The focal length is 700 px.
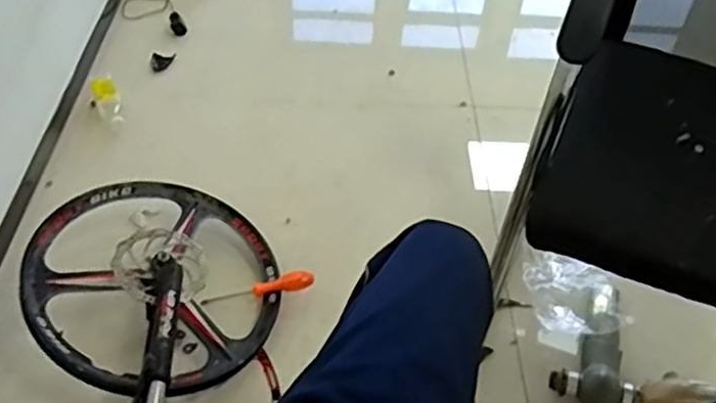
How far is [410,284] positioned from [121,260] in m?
0.66

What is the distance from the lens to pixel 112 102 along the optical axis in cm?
152.9

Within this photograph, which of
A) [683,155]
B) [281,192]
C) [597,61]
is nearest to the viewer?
[683,155]

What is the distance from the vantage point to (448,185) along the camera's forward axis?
4.588ft

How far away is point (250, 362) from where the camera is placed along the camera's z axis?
114.7 centimetres

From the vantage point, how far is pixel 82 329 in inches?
47.69

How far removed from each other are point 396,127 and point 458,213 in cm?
28.7

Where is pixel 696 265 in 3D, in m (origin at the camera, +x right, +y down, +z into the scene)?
(0.369, 0.069, 0.764)

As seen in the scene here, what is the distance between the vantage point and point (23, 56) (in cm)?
134.0

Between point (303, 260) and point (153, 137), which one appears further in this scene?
point (153, 137)

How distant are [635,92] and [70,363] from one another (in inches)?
35.17

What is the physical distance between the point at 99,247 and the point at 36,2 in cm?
52.9

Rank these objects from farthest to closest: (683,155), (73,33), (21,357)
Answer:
(73,33) → (21,357) → (683,155)

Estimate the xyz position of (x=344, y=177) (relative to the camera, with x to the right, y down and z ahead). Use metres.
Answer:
(-0.028, -0.051, 1.458)

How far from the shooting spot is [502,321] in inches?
48.38

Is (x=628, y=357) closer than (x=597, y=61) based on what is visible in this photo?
No

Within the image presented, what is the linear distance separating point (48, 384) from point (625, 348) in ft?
3.19

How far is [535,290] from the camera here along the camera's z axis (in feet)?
4.09

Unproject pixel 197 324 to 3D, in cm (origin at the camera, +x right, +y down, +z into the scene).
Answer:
(-25.4, 19.5, 111.8)

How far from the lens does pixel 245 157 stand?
1.54m

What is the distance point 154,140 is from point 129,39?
0.37 meters

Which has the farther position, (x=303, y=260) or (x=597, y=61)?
(x=303, y=260)

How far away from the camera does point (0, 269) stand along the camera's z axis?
4.123 ft
